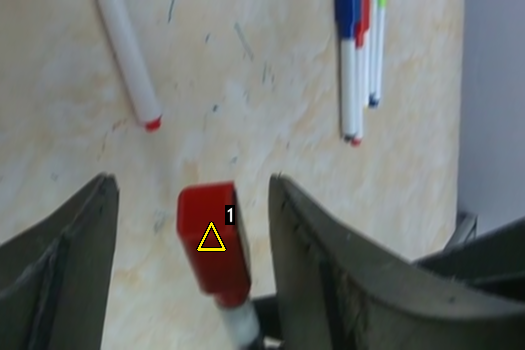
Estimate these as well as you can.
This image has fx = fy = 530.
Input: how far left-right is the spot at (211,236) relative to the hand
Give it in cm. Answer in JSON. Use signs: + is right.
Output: {"right_cm": 0.4}
